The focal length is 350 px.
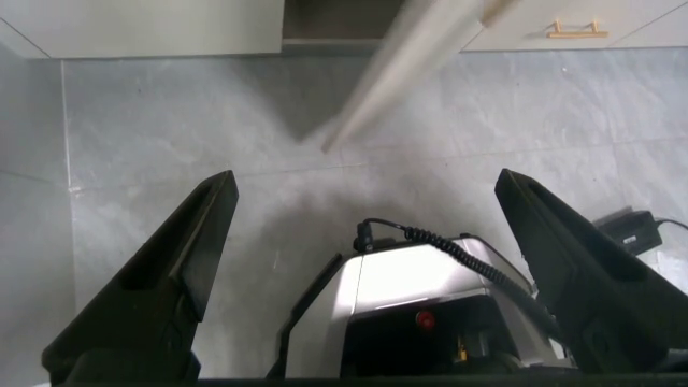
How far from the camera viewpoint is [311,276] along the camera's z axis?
0.778m

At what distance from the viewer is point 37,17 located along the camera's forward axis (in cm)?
48.7

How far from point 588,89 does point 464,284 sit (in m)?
0.787

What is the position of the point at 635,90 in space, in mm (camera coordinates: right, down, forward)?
(865, -317, 1046)

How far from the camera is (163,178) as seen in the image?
73.1cm

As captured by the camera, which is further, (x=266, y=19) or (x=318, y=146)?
(x=318, y=146)

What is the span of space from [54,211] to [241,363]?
459mm

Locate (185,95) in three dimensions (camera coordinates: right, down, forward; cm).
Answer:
(-33.8, -21.8, 74.9)

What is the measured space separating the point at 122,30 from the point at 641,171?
1295 mm

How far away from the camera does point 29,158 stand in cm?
57.7

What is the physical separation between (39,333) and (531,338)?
823mm

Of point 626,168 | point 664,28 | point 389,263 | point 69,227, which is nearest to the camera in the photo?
point 389,263

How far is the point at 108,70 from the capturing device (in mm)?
719

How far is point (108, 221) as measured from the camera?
702 millimetres

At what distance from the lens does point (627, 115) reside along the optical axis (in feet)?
3.362

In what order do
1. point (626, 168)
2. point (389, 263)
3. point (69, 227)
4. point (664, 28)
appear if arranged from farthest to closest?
point (626, 168) → point (664, 28) → point (69, 227) → point (389, 263)

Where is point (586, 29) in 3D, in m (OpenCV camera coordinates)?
(0.535, -0.372, 0.778)

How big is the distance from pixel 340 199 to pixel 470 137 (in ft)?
1.232

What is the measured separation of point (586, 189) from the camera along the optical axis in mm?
961

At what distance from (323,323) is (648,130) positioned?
1.122 m

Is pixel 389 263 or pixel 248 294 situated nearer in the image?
pixel 389 263

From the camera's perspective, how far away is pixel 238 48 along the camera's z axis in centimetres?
64.0

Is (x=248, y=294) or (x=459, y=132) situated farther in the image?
(x=459, y=132)
